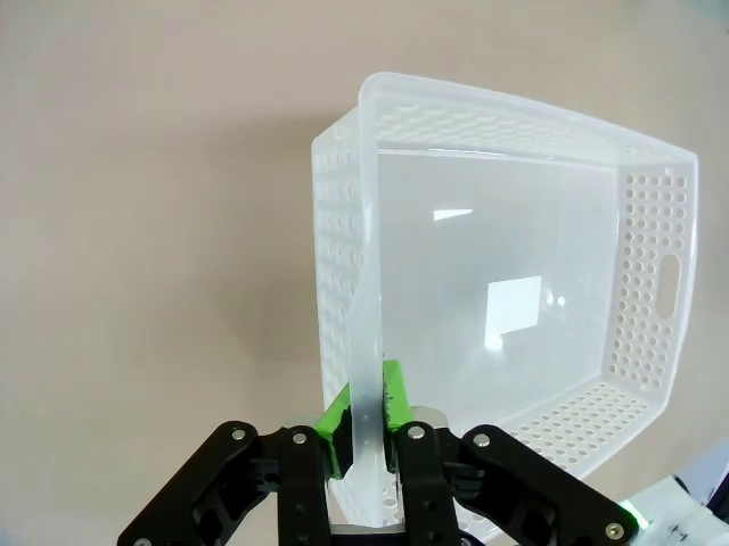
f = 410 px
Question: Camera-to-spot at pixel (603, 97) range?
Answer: 27 cm

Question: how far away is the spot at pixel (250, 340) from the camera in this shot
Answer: 26 cm

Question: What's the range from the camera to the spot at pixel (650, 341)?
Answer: 28 cm

